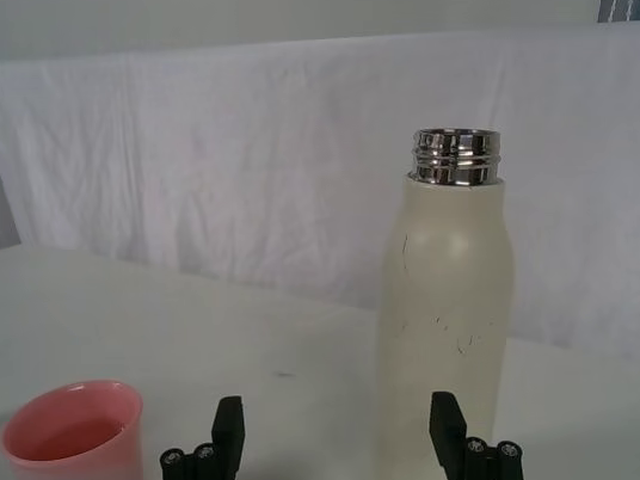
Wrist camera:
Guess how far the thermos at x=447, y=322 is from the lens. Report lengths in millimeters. 217 millimetres
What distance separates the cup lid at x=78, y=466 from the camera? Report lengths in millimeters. 215 millimetres
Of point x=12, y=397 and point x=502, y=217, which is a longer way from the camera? point x=12, y=397
